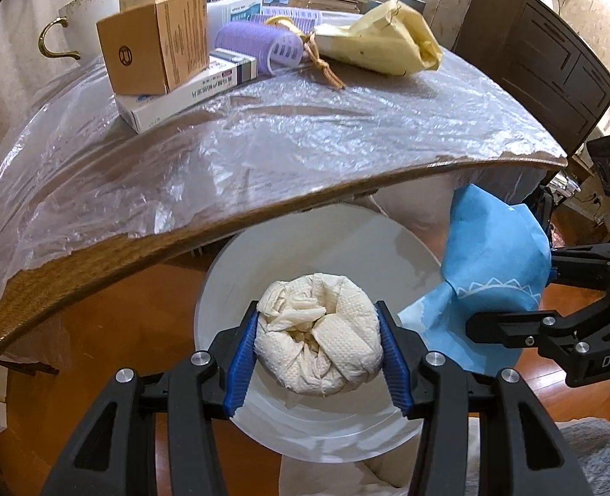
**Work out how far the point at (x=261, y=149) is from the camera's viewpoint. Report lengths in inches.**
4.9

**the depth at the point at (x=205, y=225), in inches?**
4.0

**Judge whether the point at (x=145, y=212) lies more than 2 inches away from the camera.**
Yes

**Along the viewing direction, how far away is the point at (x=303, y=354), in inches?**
3.9

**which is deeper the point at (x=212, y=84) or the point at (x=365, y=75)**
point at (x=365, y=75)

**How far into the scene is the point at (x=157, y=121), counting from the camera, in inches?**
5.0

